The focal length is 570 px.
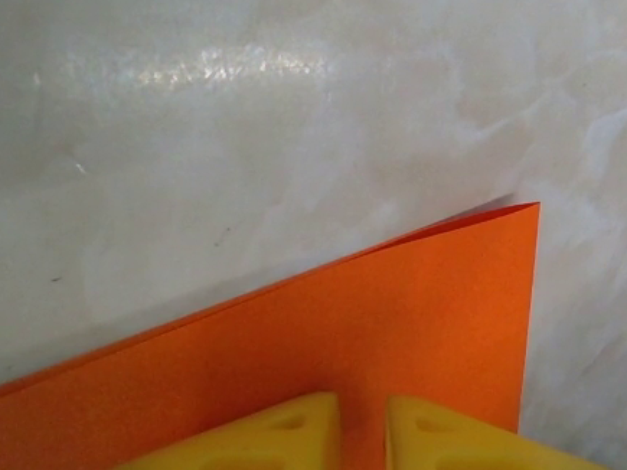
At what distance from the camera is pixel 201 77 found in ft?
0.219

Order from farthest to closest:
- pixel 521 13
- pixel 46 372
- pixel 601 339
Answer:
pixel 601 339 → pixel 521 13 → pixel 46 372

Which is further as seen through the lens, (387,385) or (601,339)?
(601,339)

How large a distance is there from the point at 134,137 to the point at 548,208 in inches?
3.31

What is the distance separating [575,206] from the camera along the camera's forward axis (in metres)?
0.119

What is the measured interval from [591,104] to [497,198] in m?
0.032

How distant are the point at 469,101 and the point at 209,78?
4.6 cm

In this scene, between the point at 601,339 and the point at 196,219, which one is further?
the point at 601,339

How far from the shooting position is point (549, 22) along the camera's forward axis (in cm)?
9.8

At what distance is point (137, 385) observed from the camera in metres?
0.072

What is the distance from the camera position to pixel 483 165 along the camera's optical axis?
0.099 m

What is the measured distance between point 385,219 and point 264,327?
2.5 centimetres

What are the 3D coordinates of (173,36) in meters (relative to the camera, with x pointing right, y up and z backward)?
(-0.016, 0.022, -0.064)

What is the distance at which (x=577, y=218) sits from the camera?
0.396 ft

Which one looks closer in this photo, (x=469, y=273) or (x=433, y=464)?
(x=433, y=464)

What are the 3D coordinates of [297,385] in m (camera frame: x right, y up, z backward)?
(-0.002, -0.023, -0.087)

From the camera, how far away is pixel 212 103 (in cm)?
6.9

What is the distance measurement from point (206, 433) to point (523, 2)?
8.4cm

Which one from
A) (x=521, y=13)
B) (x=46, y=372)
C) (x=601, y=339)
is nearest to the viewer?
(x=46, y=372)

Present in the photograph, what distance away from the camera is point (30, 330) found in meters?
0.065

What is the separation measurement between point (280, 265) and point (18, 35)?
4.2cm

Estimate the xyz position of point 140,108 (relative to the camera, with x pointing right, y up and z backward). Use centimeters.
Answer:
(-1.9, 1.4, -6.4)

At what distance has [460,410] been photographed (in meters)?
0.113
